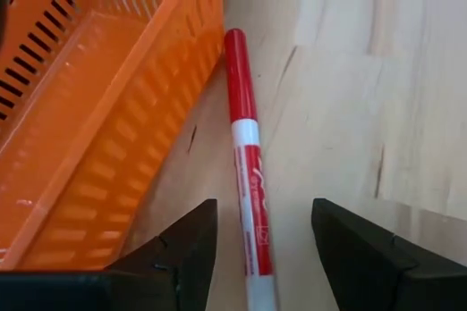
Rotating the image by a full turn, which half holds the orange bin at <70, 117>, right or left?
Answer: Left.
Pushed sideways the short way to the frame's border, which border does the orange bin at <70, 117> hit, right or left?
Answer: Left.
